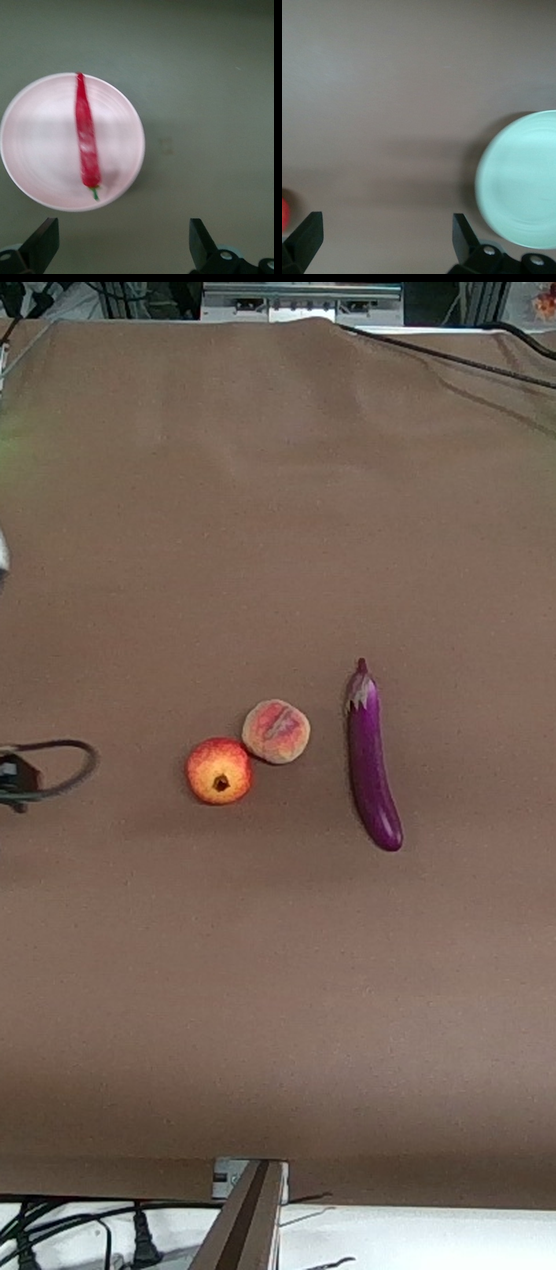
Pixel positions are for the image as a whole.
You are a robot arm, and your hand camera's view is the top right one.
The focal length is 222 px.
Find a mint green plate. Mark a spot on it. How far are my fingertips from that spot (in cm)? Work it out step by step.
Where the fingertips would meet: at (389, 218), depth ≈ 16.4 cm
Mint green plate: at (534, 179), depth ≈ 36.3 cm
Ahead = object depth - fingertip depth = 36.3 - 16.4 = 19.9 cm
Right of the fingertips ≈ 22.6 cm
Down from the fingertips ≈ 0.9 cm
Distance = √(ahead² + right² + down²) = √(19.9² + 22.6² + 0.9²) = 30.1 cm
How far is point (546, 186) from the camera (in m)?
0.365
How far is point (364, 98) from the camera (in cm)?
34.9
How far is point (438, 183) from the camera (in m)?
0.368
